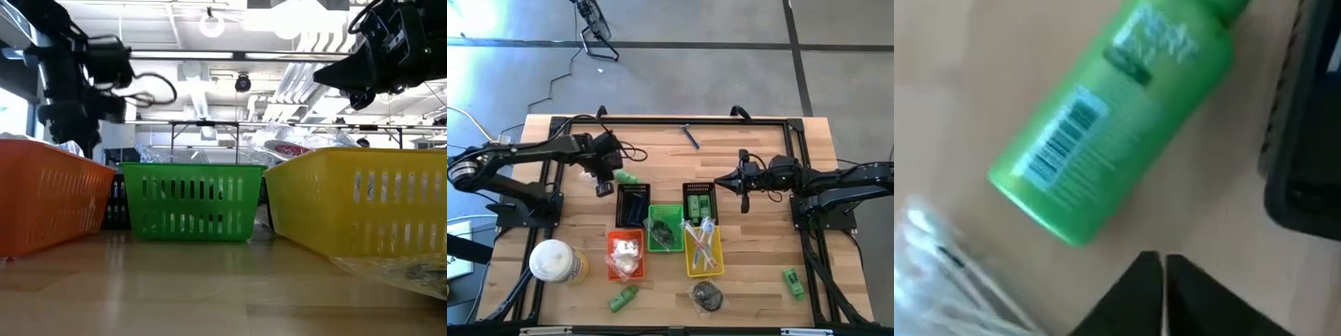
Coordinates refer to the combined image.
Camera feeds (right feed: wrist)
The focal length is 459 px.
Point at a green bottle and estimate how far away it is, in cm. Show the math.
Location: (1119, 101)
Endpoints: (1087, 49), (1182, 125)
Span in the image = sqrt((1182 - 1087)**2 + (125 - 49)**2) = 122 px
True span ~ 3.6 cm
Distance = focal length * true span / span in the image = 459 * 3.6 / 122 = 13.5 cm
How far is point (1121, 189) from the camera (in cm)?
13.9
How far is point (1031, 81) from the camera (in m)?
0.15
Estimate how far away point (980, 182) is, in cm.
15.6
